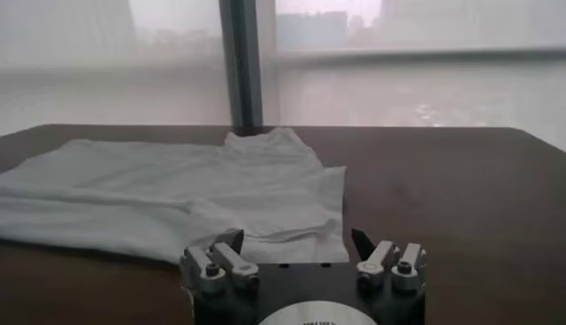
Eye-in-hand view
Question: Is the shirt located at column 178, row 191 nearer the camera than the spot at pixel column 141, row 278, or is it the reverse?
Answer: The spot at pixel column 141, row 278

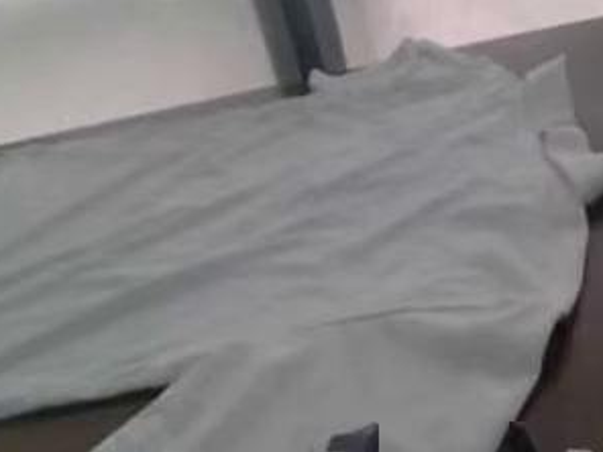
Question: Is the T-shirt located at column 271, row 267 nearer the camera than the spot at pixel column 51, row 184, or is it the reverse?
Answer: The T-shirt located at column 271, row 267

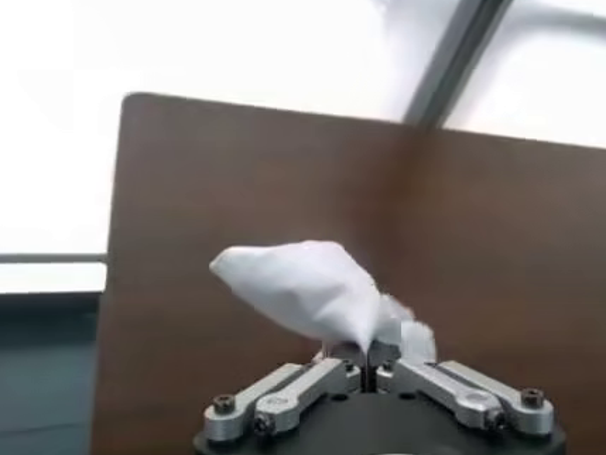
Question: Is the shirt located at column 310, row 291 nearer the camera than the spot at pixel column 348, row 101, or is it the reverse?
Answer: The shirt located at column 310, row 291

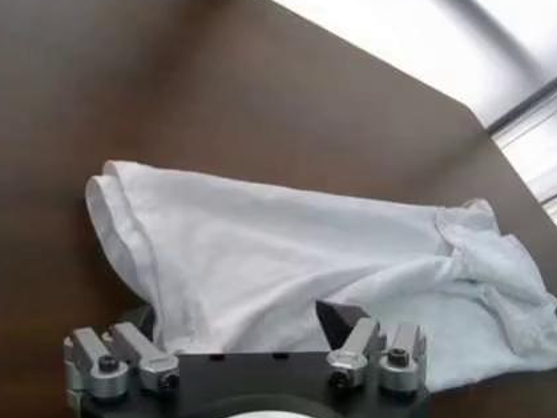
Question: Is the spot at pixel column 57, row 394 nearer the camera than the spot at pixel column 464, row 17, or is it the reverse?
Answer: The spot at pixel column 57, row 394

